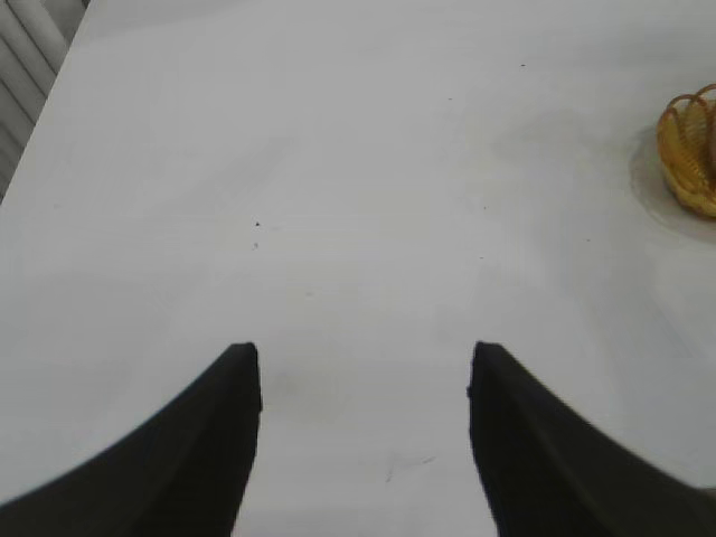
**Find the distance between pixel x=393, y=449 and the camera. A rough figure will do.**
About 0.33 metres

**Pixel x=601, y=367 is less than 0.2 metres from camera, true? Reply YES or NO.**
NO

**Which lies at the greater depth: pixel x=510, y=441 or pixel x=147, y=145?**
Pixel x=147, y=145

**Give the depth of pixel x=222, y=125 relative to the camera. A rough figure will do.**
About 0.49 metres

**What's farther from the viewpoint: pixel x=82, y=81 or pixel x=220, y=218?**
Pixel x=82, y=81

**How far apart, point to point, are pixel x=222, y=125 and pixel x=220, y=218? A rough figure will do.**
About 0.10 metres

